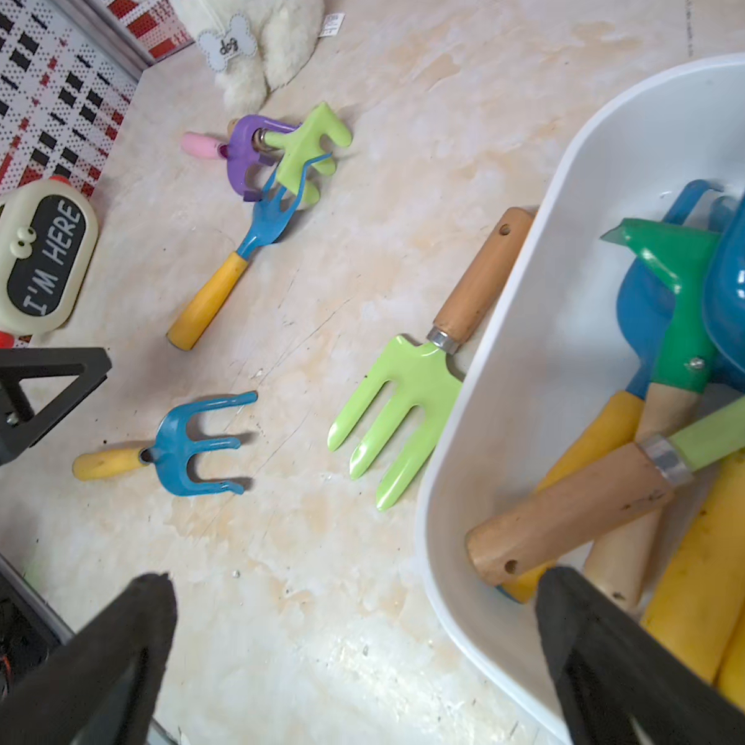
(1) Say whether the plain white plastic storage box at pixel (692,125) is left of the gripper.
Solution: no
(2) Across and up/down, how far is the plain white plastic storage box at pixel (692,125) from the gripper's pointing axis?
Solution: 6.1 inches to the right, then 3.7 inches up
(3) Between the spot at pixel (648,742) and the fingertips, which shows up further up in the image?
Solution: the fingertips
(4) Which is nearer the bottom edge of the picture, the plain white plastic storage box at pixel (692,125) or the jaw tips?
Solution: the jaw tips
